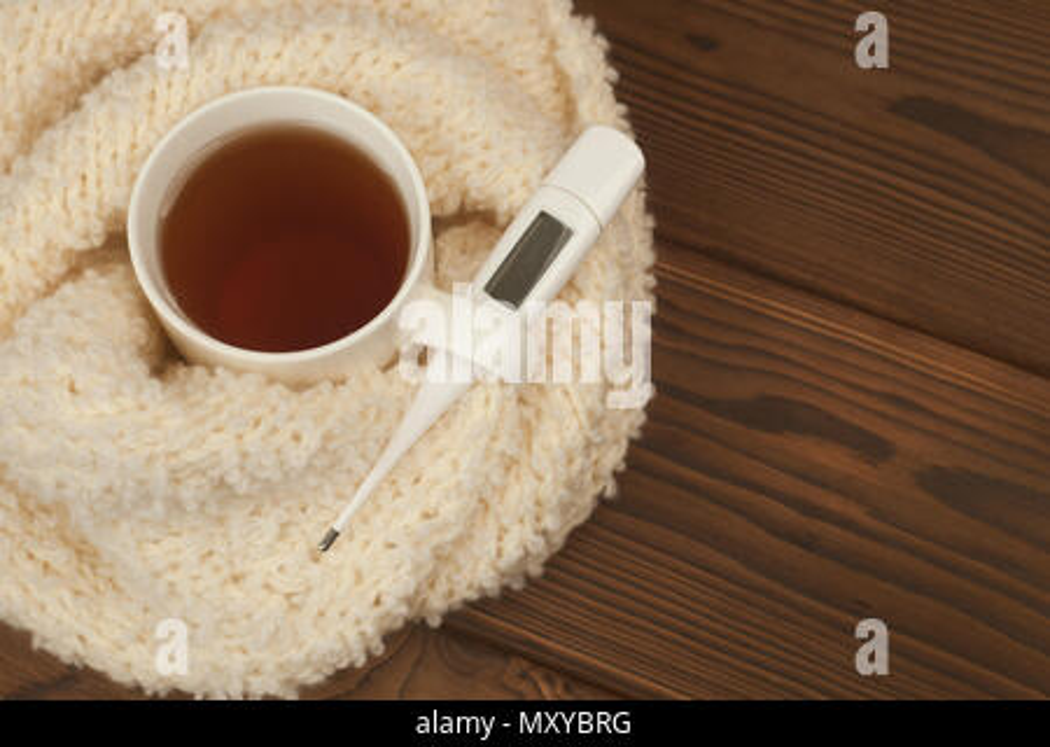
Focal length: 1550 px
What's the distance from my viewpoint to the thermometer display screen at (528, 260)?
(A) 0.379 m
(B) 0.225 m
A
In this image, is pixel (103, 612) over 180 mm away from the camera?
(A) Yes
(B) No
A
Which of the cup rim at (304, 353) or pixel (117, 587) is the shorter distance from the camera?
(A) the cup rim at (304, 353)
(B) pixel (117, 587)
A
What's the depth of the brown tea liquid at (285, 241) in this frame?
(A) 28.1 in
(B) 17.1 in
B
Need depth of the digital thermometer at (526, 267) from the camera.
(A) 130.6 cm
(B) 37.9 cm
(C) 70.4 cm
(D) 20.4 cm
B
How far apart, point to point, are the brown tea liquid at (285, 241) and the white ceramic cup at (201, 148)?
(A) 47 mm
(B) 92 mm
A
